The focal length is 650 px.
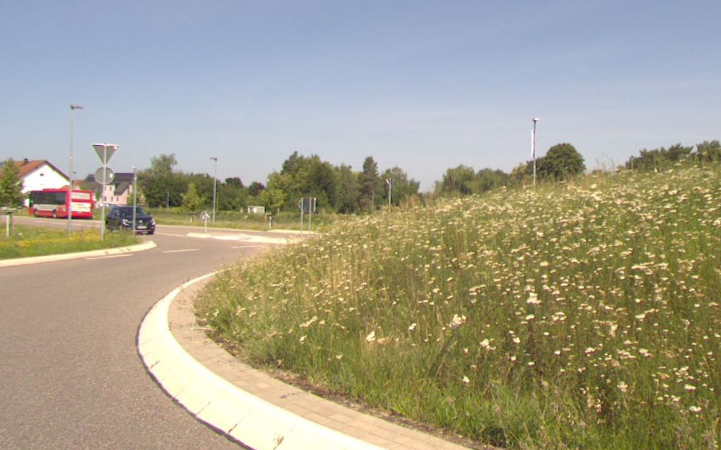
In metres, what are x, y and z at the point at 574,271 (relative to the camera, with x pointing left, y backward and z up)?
(-1.97, -5.81, -0.42)

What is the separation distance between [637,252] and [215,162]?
47.8 meters

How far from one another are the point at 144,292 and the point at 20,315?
2.29 m

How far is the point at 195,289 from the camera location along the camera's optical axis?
1087 centimetres

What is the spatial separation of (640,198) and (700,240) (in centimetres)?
219

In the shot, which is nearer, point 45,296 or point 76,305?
point 76,305

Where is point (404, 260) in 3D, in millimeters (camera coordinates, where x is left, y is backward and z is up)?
(-494, -6954, -369)

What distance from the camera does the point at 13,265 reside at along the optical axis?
1780 cm

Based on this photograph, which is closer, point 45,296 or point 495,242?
point 495,242

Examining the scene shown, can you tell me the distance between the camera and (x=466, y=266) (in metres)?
6.11

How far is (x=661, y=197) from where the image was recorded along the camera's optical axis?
7.01 m

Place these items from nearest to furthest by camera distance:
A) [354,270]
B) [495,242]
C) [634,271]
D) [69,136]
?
[634,271]
[495,242]
[354,270]
[69,136]

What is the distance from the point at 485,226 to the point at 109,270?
37.5 ft

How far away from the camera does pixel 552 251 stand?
221 inches

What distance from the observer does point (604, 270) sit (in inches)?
221

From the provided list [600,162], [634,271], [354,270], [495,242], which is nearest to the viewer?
[634,271]

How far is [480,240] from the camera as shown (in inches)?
273

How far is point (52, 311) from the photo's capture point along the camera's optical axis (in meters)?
9.70

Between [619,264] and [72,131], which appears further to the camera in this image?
[72,131]

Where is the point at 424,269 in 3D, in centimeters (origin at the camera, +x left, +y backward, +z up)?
(-69, -678, -45)

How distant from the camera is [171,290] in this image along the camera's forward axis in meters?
12.0

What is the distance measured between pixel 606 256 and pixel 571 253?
335 millimetres

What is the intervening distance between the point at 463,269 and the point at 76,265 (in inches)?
562
